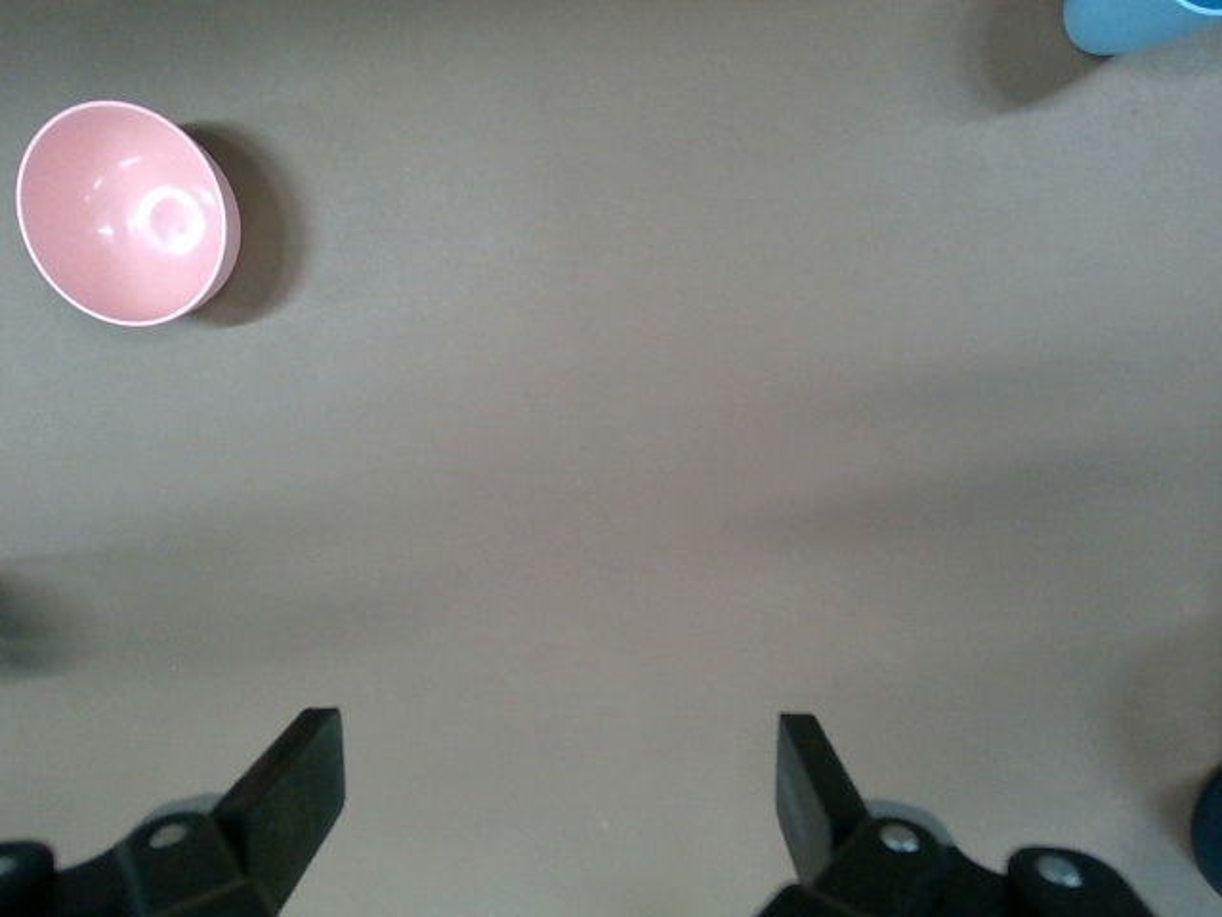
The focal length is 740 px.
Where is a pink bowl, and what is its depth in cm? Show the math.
Location: (125, 213)
Opposite edges: (52, 287), (196, 142)
Apparent span = √((196 − 52)² + (287 − 142)²) = 204 px
True span ≈ 13.2 cm
Distance = focal length × true span / apparent span = 740 × 13.2 / 204 = 47.9 cm
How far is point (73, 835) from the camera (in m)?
0.638
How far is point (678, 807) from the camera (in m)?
0.602
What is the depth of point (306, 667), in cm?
58.9
